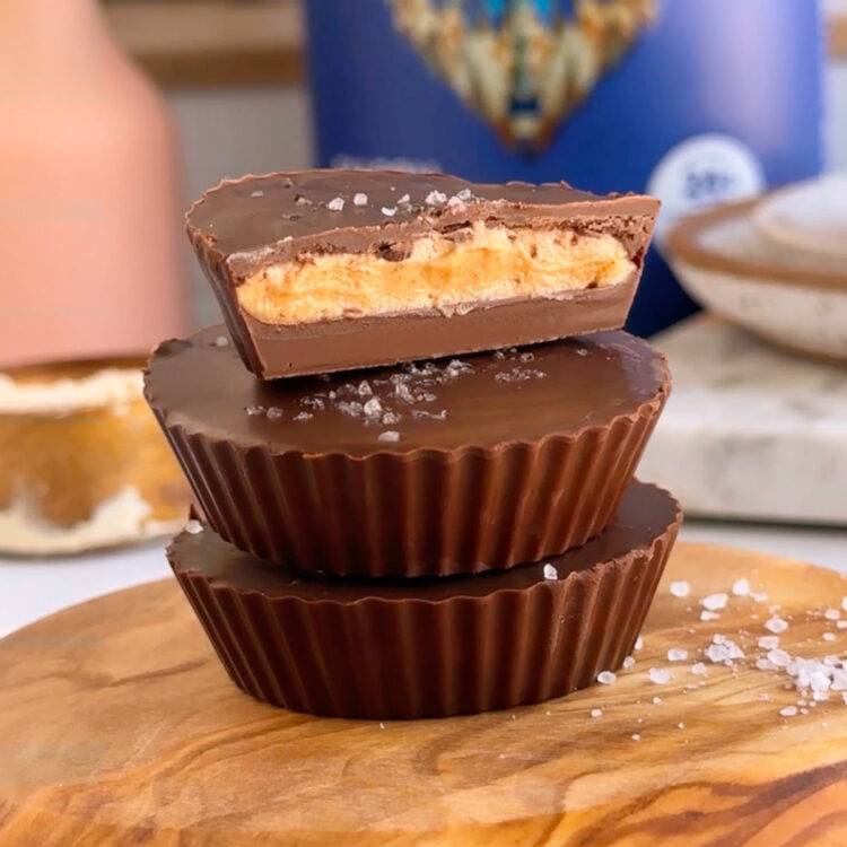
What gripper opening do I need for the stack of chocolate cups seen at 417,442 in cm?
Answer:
7.3 cm
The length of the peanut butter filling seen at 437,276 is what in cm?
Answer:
5.3 cm
